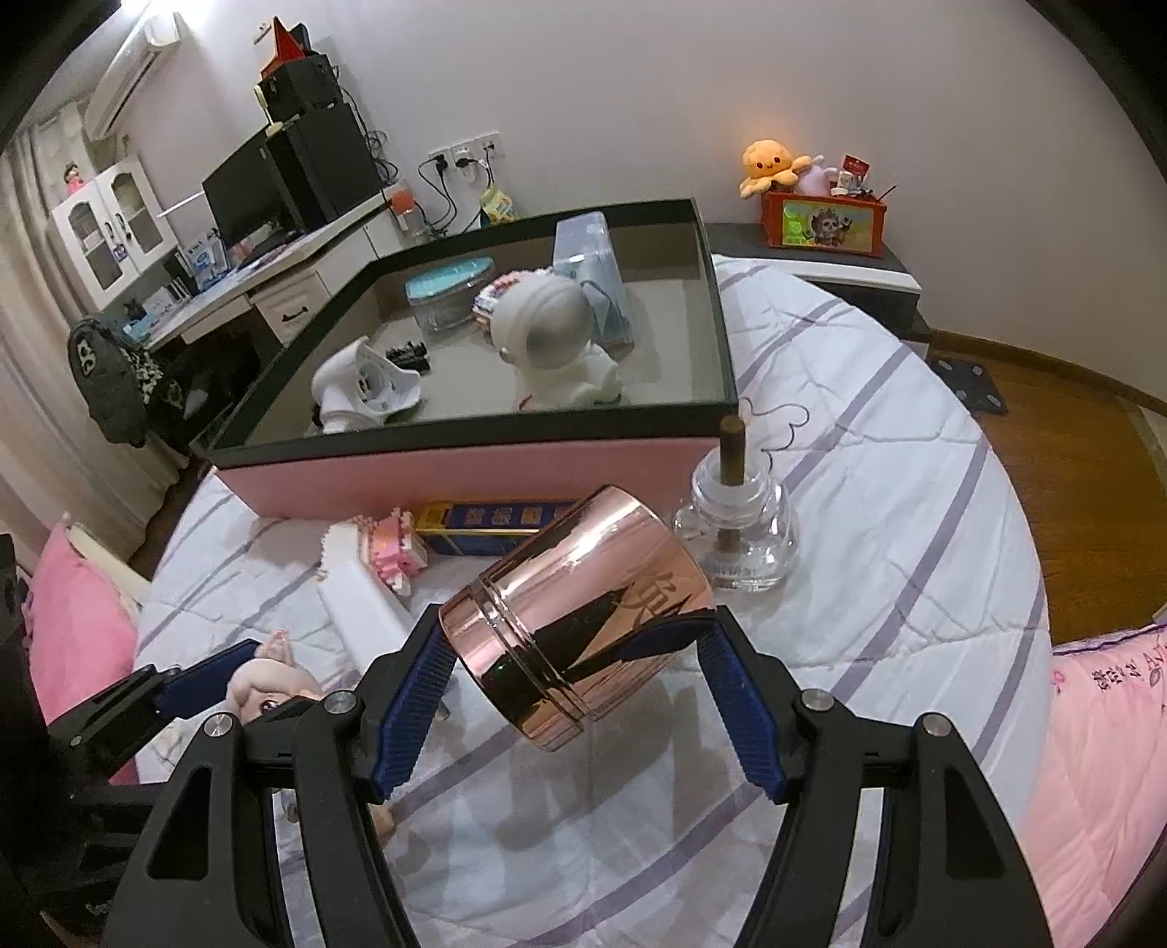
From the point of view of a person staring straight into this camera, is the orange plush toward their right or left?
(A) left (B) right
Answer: (A) left
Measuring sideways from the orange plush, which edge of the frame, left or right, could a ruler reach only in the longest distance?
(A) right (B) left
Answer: (B) left
